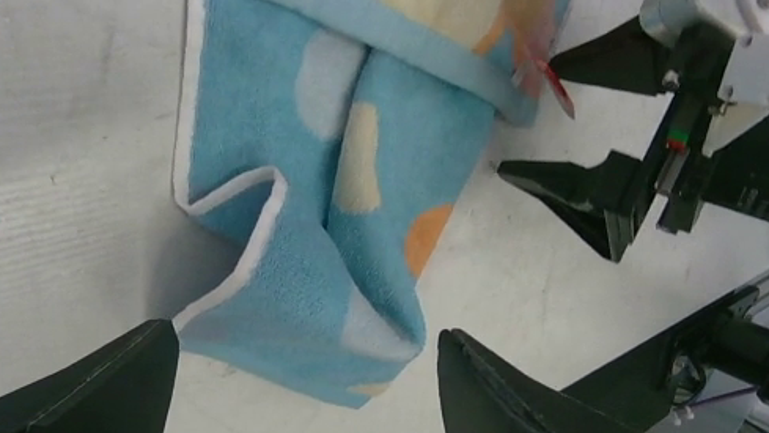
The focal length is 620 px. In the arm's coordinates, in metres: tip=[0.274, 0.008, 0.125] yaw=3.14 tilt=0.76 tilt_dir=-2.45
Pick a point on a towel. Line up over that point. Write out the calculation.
Towel: pixel (368, 21)
Spot straight below the gripper: (137, 210)
Offset right in the picture ≈ 0.107 m
Offset up in the picture ≈ 0.063 m
Picture right, in the arm's axes = (cos(yaw), sin(yaw)) = (cos(3.14), sin(3.14)) = (-1.000, 0.002)
Picture up, in the arm's axes = (-sin(yaw), cos(yaw)) = (-0.002, -1.000)
Move = offset right * picture right + offset up * picture up = 0.107 * (-1.000, 0.002) + 0.063 * (-0.002, -1.000) = (-0.107, -0.063) m
Target = tip + move = (0.274, 0.008) + (-0.107, -0.063) = (0.167, -0.055) m
Distance to move = sqrt((-0.107)^2 + (-0.063)^2) = 0.124 m
Lined up to begin with (within 0.02 m)? 0.124 >= 0.02, so no
